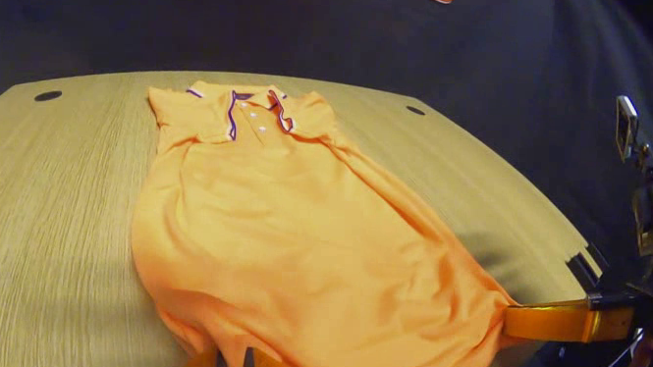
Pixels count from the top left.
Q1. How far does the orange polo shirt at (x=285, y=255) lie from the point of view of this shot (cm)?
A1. Around 24.1cm.

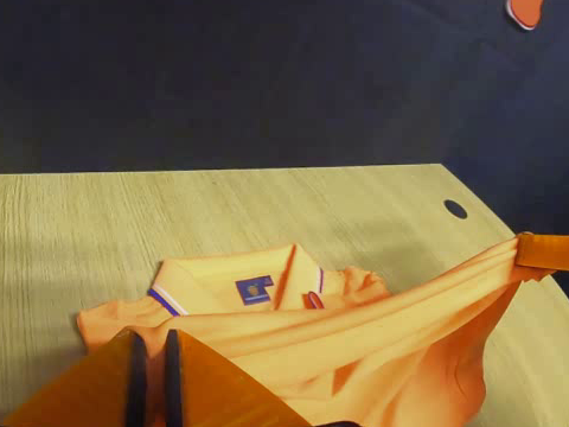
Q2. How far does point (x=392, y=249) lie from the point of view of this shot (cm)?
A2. Around 48.6cm.

